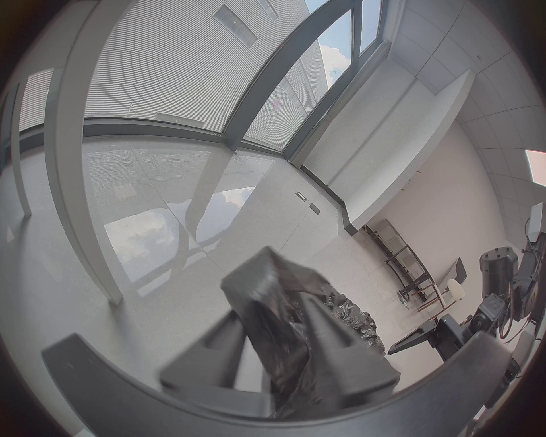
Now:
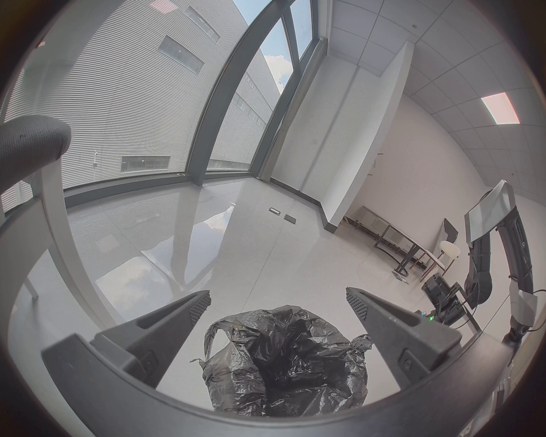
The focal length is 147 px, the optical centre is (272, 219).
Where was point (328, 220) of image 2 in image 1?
[351, 222]
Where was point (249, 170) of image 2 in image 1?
[282, 151]
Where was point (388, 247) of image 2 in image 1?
[397, 267]
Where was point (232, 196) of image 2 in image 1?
[261, 171]
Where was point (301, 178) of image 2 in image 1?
[332, 173]
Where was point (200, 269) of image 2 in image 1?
[219, 229]
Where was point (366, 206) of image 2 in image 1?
[388, 220]
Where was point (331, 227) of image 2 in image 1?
[351, 229]
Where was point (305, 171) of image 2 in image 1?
[338, 167]
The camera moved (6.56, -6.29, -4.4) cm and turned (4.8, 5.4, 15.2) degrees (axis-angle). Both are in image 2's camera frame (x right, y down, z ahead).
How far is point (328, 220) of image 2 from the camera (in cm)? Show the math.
Same point in image 1: (351, 222)
Lens distortion: too large to triangulate
Estimated depth ≈ 165.2 cm
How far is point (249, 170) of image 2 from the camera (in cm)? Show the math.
Same point in image 1: (282, 151)
Lens distortion: small
Corrected for the turn = (282, 151) rotated by (-4.8, -5.4, -15.2) degrees = (252, 167)
Parallax in x = 252 - 249 = 3 px, too small to triangulate
Estimated depth ≈ 249.3 cm
